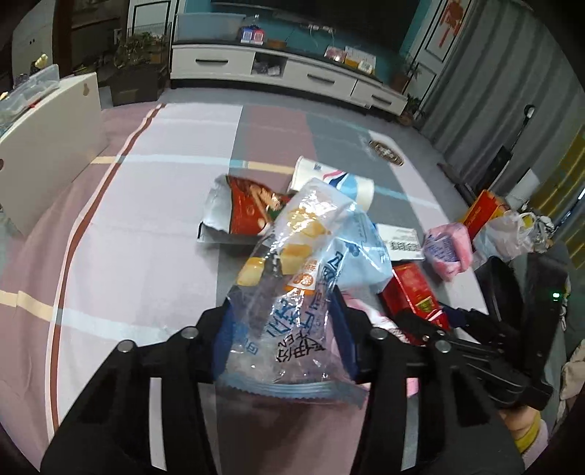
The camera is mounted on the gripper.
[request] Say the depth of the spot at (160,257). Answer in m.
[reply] That's 0.175 m.
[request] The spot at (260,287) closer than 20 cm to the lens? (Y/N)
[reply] Y
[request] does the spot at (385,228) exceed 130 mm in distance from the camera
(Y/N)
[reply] Y
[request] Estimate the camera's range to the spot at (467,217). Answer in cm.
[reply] Depth: 98.0 cm.
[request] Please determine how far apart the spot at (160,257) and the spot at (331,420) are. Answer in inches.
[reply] Close to 7.8 in.
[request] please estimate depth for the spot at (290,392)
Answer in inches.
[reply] Depth: 3.5 in.
